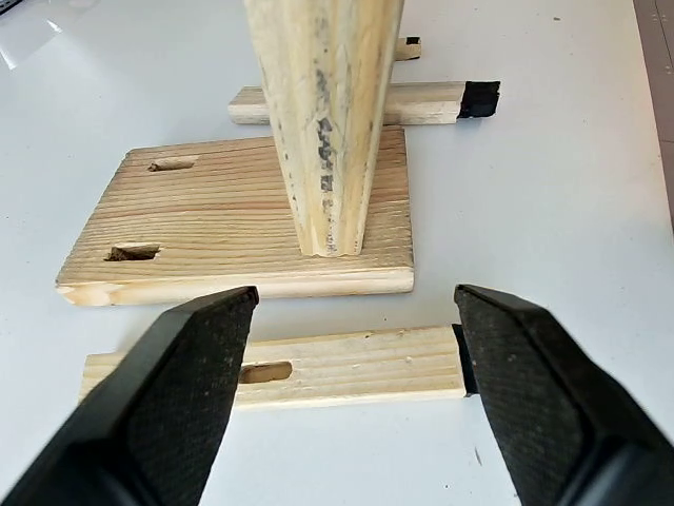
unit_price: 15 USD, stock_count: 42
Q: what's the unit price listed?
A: The unit price is 15 USD.
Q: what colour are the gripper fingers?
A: The gripper fingers are black.
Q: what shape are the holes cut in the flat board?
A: Elongated slots
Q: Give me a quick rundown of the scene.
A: Several wooden parts are laid out on a pale surface, including a flat board with slots and some loose bars with dark ends. Another wooden piece rises in front of the board toward the top of the view. Two gripper fingers reach in from the bottom corners.
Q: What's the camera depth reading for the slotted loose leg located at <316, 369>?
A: Its depth is about 16.0cm.
